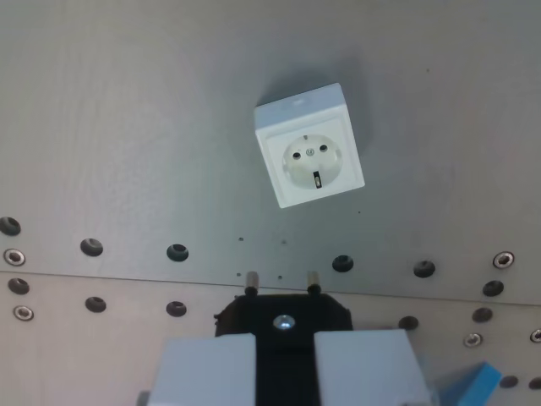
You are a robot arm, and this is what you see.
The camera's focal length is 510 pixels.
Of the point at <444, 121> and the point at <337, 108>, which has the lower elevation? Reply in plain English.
Of the point at <444, 121> and the point at <337, 108>, the point at <444, 121> is lower.

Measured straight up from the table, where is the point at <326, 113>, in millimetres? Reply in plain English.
Measured up from the table, the point at <326, 113> is at 46 millimeters.

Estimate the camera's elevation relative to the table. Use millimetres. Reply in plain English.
The camera is 357 millimeters above the table.

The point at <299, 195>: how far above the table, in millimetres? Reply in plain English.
Relative to the table, the height of the point at <299, 195> is 49 millimeters.

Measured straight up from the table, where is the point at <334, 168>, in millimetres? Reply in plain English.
Relative to the table, the height of the point at <334, 168> is 42 millimeters.

